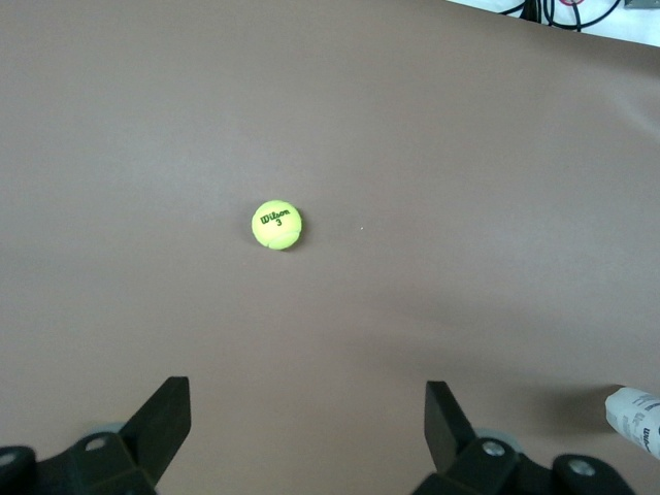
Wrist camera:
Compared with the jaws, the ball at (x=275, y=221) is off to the left.
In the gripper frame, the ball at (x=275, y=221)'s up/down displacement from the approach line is 7.0 centimeters up.
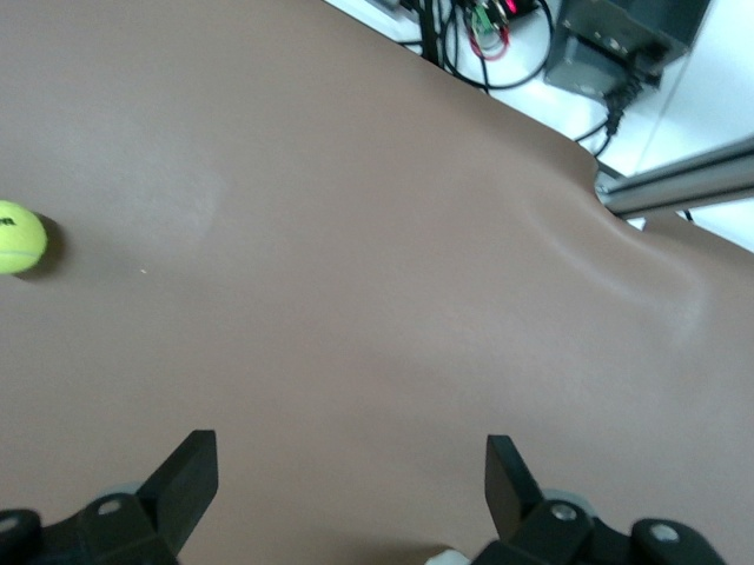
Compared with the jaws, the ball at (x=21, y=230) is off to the left.
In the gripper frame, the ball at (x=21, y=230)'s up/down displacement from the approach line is 9.3 centimeters up.
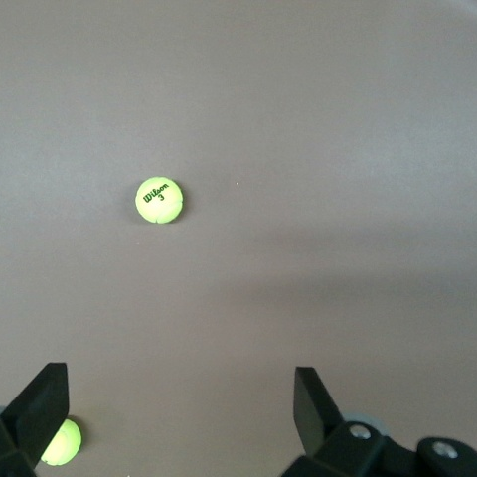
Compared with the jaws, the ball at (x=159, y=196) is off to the left.
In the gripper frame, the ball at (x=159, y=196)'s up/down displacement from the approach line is 9.4 centimeters up.
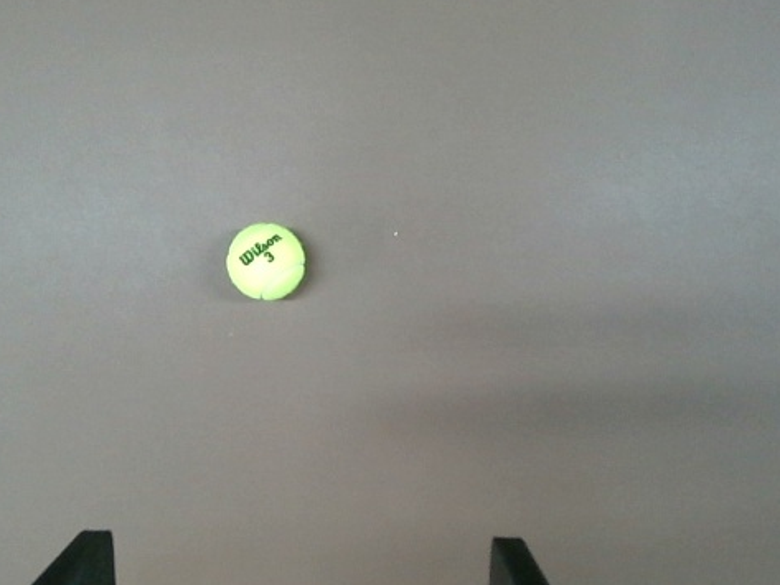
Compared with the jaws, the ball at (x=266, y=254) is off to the left.
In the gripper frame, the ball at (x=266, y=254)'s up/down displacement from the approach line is 9.4 centimeters up.
